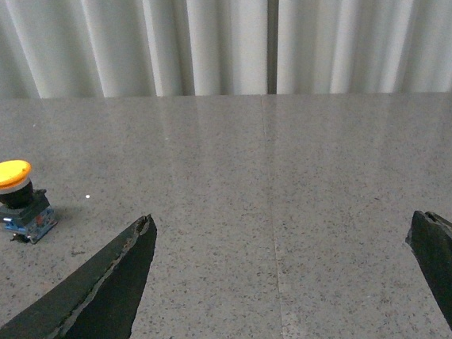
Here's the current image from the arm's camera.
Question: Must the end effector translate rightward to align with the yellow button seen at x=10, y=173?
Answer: no

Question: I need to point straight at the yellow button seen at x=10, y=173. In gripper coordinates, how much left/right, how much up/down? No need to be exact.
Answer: left by 9 inches / down by 4 inches

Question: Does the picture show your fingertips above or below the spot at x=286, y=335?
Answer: above

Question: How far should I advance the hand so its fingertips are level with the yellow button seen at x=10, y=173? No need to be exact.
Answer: approx. 6 inches

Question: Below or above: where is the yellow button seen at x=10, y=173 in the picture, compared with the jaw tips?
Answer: above

